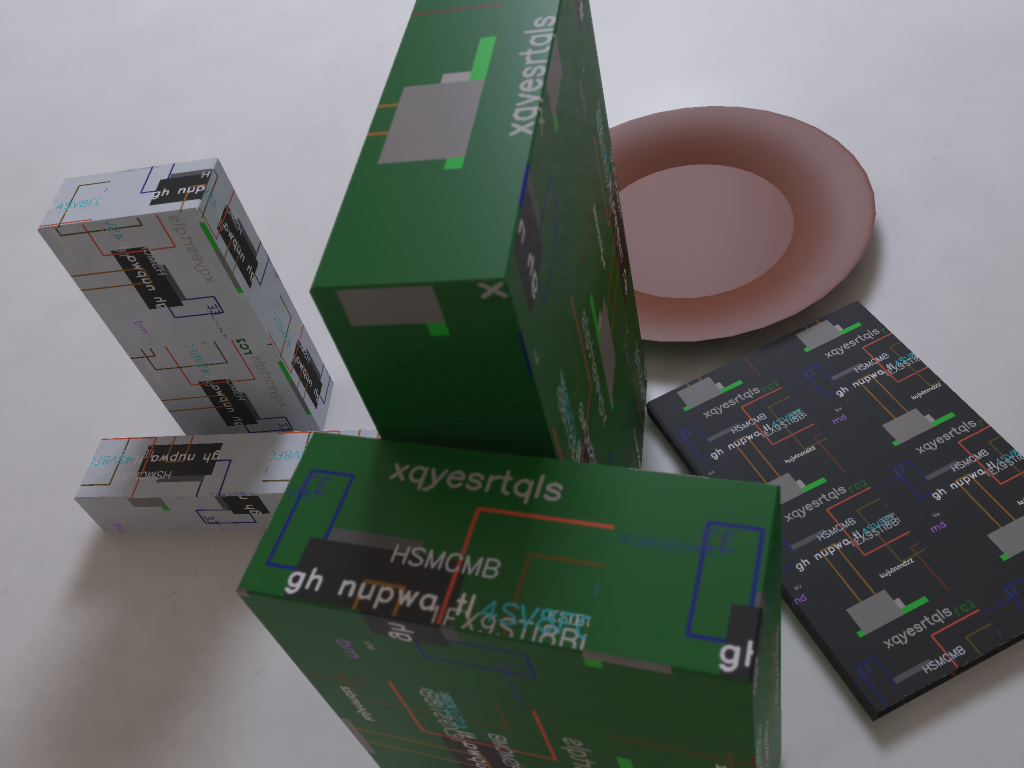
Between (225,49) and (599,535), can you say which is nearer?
(599,535)

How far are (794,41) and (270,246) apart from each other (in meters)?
0.421

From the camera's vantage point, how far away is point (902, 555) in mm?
469

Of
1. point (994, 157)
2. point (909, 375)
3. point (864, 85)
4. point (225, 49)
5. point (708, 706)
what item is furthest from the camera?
point (225, 49)

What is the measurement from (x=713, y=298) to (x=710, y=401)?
0.270 feet

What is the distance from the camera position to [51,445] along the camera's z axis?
643 millimetres

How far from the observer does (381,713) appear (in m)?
0.347

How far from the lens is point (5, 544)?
1.959ft

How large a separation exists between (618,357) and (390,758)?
198mm

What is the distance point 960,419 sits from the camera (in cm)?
51.0

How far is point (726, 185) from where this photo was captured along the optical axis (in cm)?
66.9

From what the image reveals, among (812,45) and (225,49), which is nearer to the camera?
(812,45)

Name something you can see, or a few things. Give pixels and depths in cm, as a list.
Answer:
- book [869,500]: 49.1 cm

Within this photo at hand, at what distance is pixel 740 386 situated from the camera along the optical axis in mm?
551

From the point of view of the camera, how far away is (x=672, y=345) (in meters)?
0.593

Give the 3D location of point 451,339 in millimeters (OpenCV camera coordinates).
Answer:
(-17, -12, 282)

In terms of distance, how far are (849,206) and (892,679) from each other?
0.991 feet

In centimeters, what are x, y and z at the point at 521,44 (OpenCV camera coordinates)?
(0.3, -11.2, 33.3)
